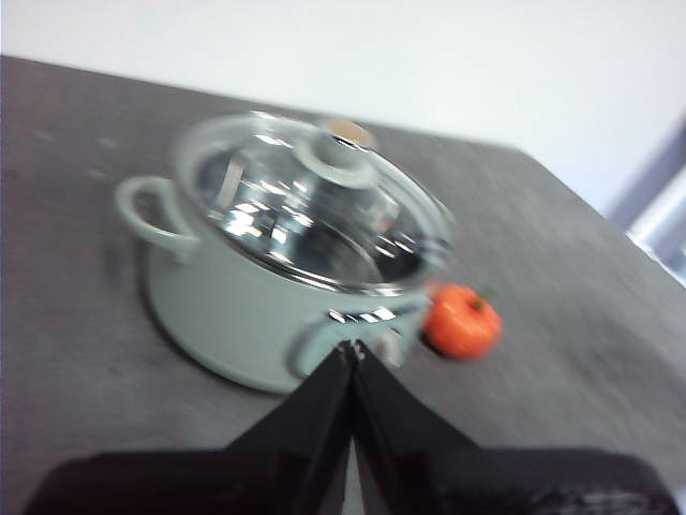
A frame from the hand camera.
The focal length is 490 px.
If you measured from the camera, how much farther would the surface at (x=261, y=290) be than the surface at (x=307, y=461) (millimetres)? Leave out the unit.

253

Say which is more distant from the camera: the surface at (x=652, y=26) or the pot at (x=248, y=311).

surface at (x=652, y=26)

Which one is deeper in the image, the surface at (x=99, y=277) or the surface at (x=444, y=336)?

surface at (x=444, y=336)

Along the viewing direction, how far away is the surface at (x=1, y=157) (millimetres)? Leave out the unit.

501

Guess how far the surface at (x=547, y=192) is from the lens. In millimetres, please. Leave out the unit.

1060

Please compute the straight-line distance between the surface at (x=1, y=157) and the pot at (x=248, y=311). In millimetres, please. Leave out the unit.

359

